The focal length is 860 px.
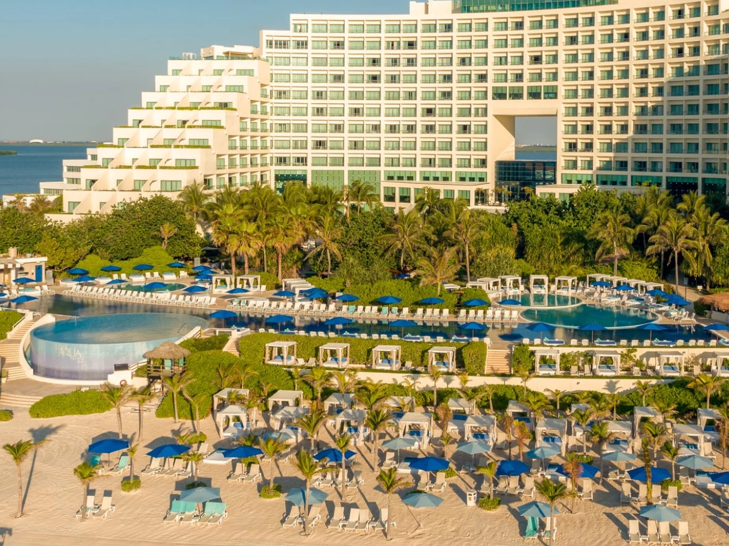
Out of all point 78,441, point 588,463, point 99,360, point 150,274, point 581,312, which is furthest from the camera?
point 150,274

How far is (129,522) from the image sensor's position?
110 ft

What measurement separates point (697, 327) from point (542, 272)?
21399 mm

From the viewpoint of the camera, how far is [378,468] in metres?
38.2

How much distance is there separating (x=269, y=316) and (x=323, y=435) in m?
15.8

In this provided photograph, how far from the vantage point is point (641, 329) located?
53.3 meters

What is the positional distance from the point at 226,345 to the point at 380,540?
23010 millimetres

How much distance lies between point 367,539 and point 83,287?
154ft

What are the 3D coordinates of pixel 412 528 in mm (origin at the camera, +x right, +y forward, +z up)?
(1819, 32482, -9483)

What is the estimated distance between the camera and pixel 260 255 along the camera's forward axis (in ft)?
258

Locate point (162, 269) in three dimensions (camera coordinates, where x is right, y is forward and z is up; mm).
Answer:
(-17289, 75461, 322)

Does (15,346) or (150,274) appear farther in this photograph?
(150,274)

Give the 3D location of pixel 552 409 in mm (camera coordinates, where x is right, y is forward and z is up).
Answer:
(9559, 43296, -6897)

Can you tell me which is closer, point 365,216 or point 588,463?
point 588,463

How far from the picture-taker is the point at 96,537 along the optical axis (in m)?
32.2

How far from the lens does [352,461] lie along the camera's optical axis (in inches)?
1530

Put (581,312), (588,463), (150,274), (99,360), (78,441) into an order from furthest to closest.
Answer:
(150,274) > (581,312) > (99,360) > (78,441) > (588,463)

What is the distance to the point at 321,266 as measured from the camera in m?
74.9

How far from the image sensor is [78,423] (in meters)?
45.2

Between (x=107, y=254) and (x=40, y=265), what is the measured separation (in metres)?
5.60

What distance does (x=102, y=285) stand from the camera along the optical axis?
72125 millimetres

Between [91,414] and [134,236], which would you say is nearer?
[91,414]

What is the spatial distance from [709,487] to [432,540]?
1270 cm
